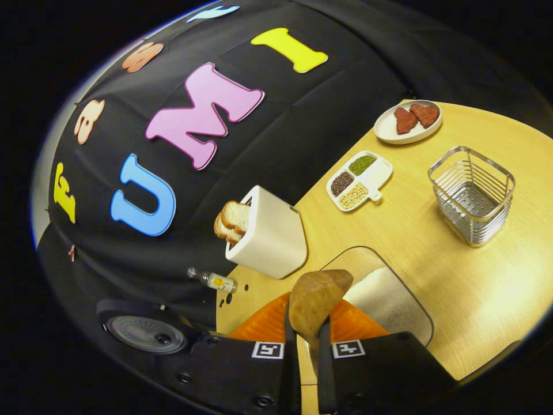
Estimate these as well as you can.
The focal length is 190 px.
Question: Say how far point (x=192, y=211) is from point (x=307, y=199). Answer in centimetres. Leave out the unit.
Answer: 42.8

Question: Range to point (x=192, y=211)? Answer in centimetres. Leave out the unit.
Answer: 64.6

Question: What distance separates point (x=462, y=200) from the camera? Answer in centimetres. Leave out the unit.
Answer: 16.6

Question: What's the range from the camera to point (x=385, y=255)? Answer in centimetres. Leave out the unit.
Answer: 25.5

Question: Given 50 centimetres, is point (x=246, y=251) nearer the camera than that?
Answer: yes

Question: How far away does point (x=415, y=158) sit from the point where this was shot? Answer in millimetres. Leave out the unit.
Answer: 294

